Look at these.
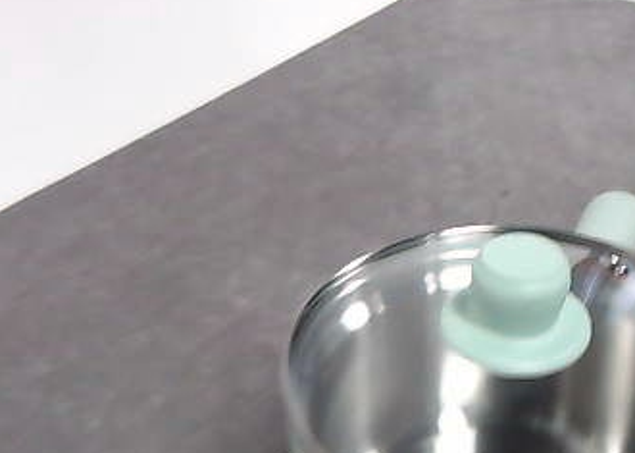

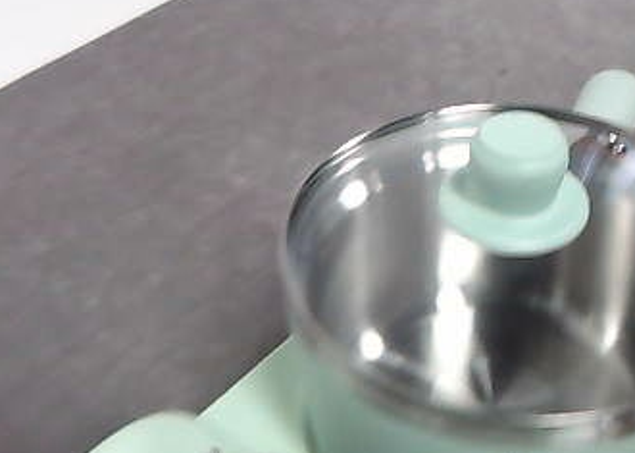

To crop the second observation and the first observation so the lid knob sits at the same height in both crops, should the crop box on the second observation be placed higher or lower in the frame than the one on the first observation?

Higher

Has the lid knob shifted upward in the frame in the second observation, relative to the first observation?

Yes

